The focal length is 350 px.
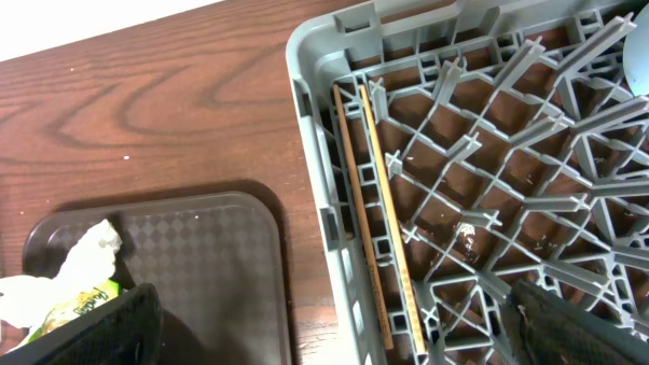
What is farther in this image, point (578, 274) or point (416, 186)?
point (416, 186)

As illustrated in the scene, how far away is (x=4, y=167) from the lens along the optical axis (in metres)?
0.423

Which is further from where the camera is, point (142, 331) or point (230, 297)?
point (230, 297)

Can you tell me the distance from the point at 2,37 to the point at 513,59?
0.524 meters

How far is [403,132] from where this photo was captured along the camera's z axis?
1.069 feet

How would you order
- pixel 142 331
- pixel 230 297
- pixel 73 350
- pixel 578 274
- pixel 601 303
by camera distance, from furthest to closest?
pixel 230 297
pixel 601 303
pixel 578 274
pixel 142 331
pixel 73 350

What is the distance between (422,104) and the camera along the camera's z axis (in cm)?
32.4

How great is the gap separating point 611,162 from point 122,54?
50.0cm

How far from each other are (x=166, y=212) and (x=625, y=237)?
0.418 m

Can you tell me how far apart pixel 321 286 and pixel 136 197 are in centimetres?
22.5

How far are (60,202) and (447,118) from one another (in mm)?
434

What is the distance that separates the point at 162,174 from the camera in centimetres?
37.9

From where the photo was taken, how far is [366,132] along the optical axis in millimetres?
319

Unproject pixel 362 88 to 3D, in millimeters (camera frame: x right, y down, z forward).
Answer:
(35, -86, 322)

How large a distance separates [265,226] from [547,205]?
244mm

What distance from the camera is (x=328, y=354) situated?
329mm

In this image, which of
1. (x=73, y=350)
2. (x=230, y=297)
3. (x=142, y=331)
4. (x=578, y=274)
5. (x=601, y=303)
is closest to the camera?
(x=73, y=350)

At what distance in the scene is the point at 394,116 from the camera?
32.8 centimetres

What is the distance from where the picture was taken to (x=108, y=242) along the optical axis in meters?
0.359

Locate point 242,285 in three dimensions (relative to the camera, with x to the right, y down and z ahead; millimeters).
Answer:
(-82, 104, 350)

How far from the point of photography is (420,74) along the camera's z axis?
12.39 inches

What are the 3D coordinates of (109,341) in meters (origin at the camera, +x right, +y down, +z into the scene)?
(-0.044, 0.033, 0.071)

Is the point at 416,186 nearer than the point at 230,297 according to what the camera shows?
Yes
